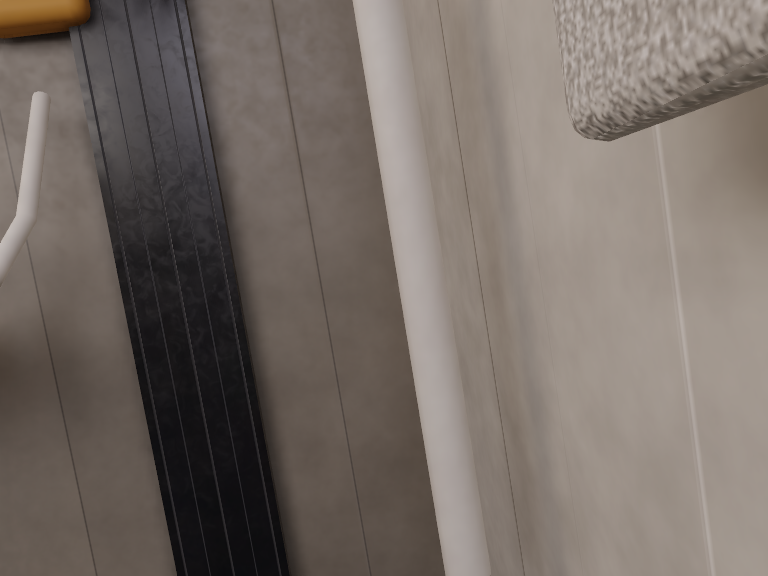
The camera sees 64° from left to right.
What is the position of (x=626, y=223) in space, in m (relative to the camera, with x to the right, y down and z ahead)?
(0.226, -0.060, 0.572)

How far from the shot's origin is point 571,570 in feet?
2.912

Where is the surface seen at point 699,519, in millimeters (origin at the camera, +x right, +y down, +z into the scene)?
(275, 202, 535)

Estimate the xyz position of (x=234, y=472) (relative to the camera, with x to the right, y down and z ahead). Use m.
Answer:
(-0.331, 0.408, 1.358)

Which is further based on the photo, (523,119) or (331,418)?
(331,418)

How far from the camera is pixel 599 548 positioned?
0.770m

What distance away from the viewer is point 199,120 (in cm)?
130.5

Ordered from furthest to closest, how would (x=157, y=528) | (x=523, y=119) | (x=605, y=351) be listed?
1. (x=157, y=528)
2. (x=523, y=119)
3. (x=605, y=351)

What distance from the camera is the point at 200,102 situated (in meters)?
1.303

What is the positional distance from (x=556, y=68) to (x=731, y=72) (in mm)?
469

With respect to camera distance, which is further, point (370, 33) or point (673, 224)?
point (370, 33)

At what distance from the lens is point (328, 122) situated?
1.373 m

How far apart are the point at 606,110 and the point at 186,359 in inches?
46.64

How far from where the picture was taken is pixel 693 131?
45.5cm

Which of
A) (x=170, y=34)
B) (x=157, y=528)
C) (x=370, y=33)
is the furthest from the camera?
(x=157, y=528)

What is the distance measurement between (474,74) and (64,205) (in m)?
0.918

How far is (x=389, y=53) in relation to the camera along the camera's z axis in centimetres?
83.3

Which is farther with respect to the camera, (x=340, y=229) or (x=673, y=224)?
(x=340, y=229)

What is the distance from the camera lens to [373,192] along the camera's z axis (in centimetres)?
139.5

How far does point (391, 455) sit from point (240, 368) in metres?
0.406

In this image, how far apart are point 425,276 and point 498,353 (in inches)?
11.32

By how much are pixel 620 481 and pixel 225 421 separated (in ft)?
2.987

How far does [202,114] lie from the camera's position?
1.305 meters
